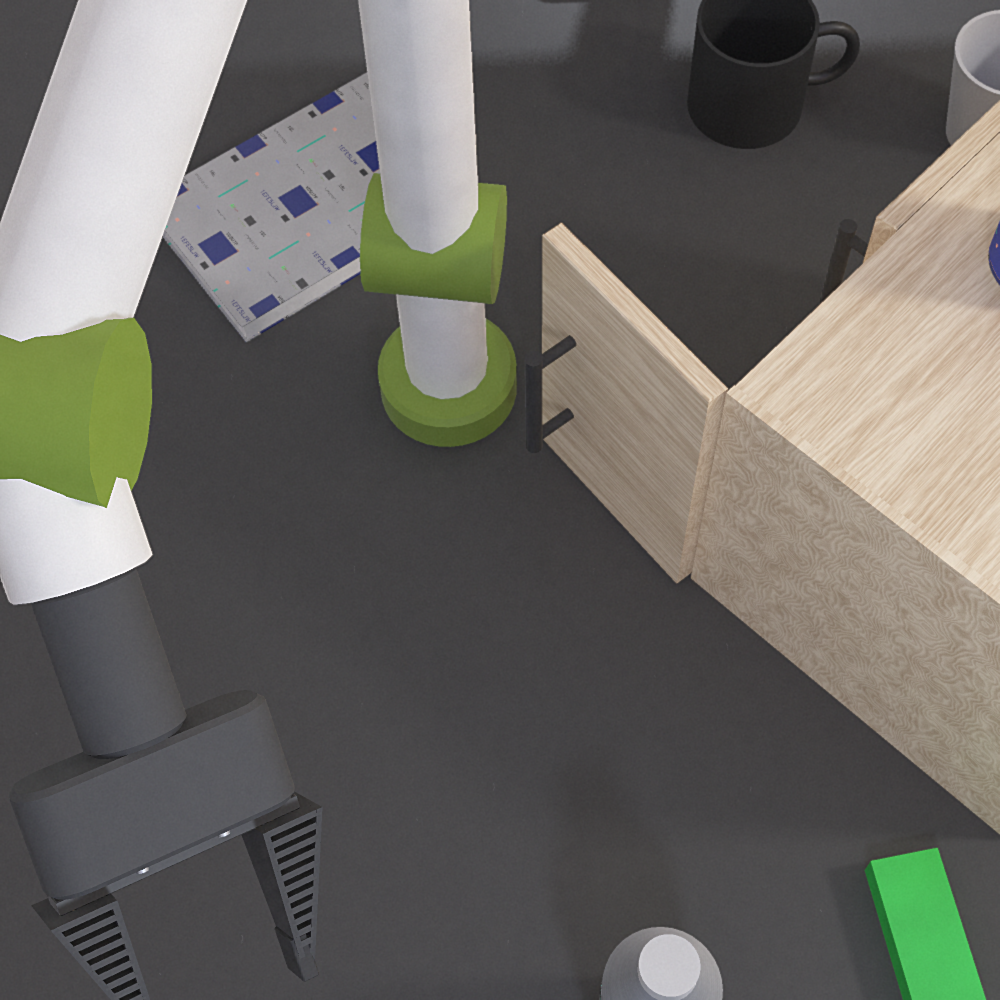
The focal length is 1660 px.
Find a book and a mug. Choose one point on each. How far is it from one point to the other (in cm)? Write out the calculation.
Book: at (280, 212), depth ≈ 122.4 cm
Mug: at (754, 90), depth ≈ 120.9 cm
Difference in the image plane ≈ 35.7 cm
Depth difference = 122.4 - 120.9 = 1.5 cm
Total distance = sqrt(difference in the image plane^2 + depth difference^2) = sqrt(35.7^2 + 1.5^2) = 35.7 cm
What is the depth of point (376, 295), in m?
1.213
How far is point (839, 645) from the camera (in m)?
1.005
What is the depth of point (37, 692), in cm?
107.7
